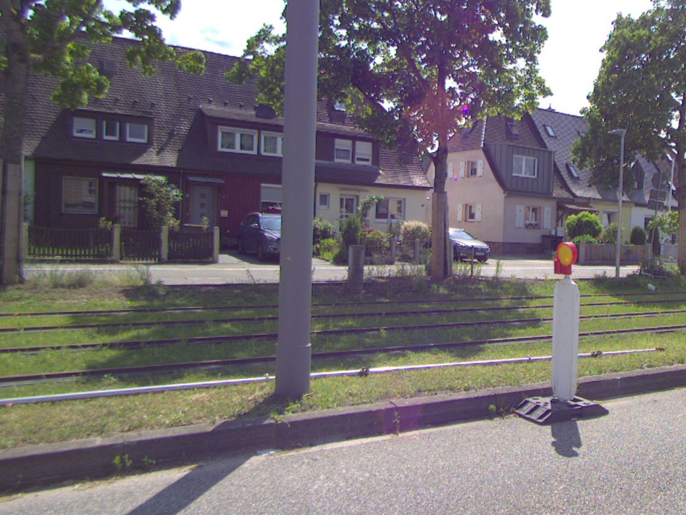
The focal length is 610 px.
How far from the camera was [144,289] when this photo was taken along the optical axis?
1285cm

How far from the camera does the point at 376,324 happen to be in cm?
986

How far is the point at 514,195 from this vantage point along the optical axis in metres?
34.6

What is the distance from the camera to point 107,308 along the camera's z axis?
10938 millimetres

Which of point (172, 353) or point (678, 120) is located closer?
point (172, 353)

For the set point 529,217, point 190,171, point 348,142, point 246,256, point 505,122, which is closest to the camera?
point 246,256

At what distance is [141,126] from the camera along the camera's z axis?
27.6 metres

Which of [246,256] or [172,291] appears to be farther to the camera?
[246,256]

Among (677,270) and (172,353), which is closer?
(172,353)

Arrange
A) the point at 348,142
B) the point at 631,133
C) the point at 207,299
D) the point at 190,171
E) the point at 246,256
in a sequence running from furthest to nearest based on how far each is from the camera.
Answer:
the point at 348,142 → the point at 190,171 → the point at 246,256 → the point at 631,133 → the point at 207,299

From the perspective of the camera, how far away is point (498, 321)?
402 inches

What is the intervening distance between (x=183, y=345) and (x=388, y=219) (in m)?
23.9

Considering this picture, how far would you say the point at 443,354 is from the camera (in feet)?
24.4

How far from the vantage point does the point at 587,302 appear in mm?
13000

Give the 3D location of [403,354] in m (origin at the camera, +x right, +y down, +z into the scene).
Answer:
(0.76, 1.15, 7.48)

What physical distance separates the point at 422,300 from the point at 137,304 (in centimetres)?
548

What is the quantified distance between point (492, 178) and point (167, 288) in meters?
25.5

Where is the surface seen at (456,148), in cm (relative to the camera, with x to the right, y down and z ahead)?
(716, -661, 3786)

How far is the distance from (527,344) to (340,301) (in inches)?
196

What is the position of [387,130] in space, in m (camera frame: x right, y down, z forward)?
(1.24, -3.34, 16.60)

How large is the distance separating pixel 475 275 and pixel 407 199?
1540 centimetres

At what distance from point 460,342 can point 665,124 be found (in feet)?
53.9

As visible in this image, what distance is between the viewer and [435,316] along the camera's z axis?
34.6 feet
